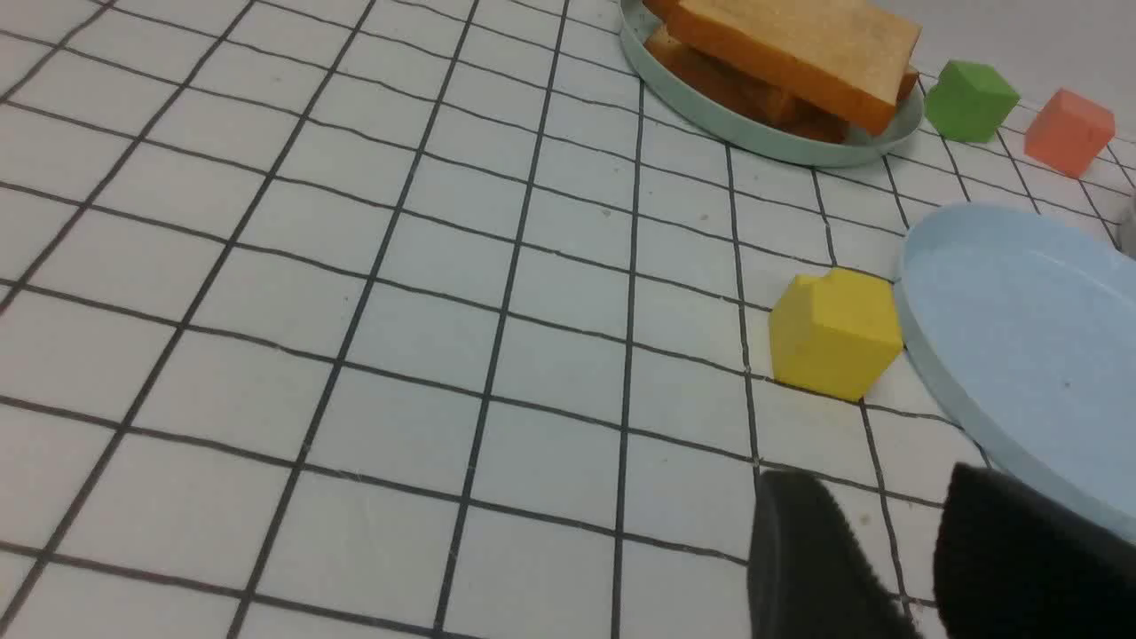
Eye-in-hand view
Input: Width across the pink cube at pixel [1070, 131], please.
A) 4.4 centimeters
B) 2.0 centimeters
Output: A
